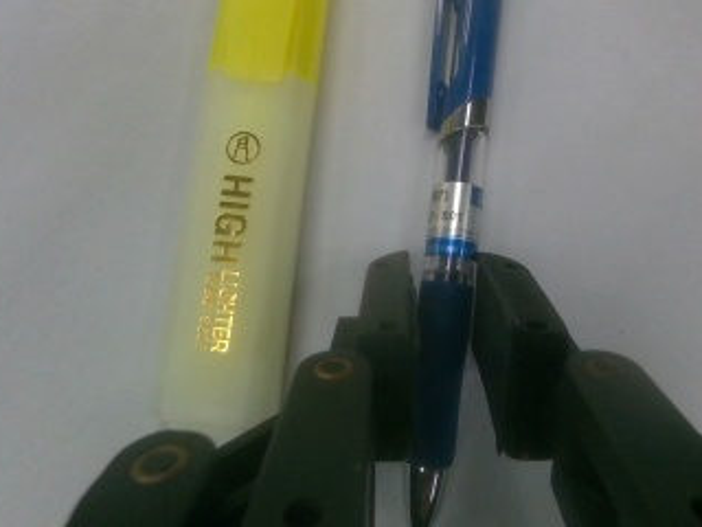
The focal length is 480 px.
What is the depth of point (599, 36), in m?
0.120
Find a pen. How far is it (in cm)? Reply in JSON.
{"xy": [444, 315], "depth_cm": 8.8}
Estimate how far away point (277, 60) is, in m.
0.104
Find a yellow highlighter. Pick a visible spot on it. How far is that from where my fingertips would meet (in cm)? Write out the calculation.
Where the fingertips would meet: pixel (437, 295), depth ≈ 11.4 cm
Yellow highlighter: pixel (238, 258), depth ≈ 9.8 cm
Ahead = object depth - fingertip depth = 9.8 - 11.4 = -1.6 cm
Right of the fingertips ≈ -4.2 cm
Down from the fingertips ≈ -0.9 cm
Straight-line distance = √(ahead² + right² + down²) = √((-1.6)² + (-4.2)² + (-0.9)²) = 4.6 cm
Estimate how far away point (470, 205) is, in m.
0.091
